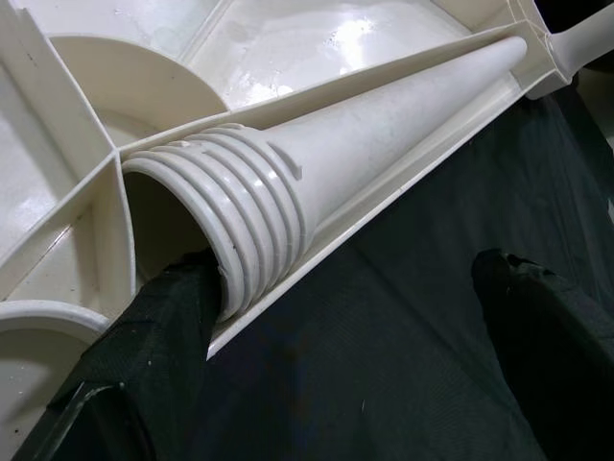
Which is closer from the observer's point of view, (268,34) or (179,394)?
(179,394)

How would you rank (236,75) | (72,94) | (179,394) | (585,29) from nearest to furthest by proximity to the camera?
(179,394) → (72,94) → (236,75) → (585,29)

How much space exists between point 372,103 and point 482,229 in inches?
6.19

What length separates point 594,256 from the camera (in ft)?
1.242

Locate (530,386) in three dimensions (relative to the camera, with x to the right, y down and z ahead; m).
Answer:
(0.043, 0.031, 0.076)

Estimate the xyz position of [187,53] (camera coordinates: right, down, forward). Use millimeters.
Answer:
(-53, -75, 168)

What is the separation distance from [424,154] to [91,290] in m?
0.160

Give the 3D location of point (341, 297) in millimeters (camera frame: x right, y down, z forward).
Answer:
(16, 34, 185)

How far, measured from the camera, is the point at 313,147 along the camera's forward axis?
113mm

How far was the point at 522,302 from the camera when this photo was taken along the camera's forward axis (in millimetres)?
80

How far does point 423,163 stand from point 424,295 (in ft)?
0.252

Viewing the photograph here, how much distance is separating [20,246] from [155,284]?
1.65 inches

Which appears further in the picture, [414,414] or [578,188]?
[578,188]

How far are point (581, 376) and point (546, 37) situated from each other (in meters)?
0.360

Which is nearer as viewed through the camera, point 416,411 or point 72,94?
point 72,94

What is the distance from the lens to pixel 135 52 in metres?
0.125

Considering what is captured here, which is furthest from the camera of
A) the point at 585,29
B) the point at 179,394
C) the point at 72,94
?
the point at 585,29

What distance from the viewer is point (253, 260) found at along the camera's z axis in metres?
0.091

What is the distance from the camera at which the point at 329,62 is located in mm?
213

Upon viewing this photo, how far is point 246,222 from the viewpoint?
3.41 inches

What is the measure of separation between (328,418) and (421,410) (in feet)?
0.183

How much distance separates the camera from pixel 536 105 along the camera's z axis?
1.302ft

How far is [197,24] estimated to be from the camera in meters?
0.175
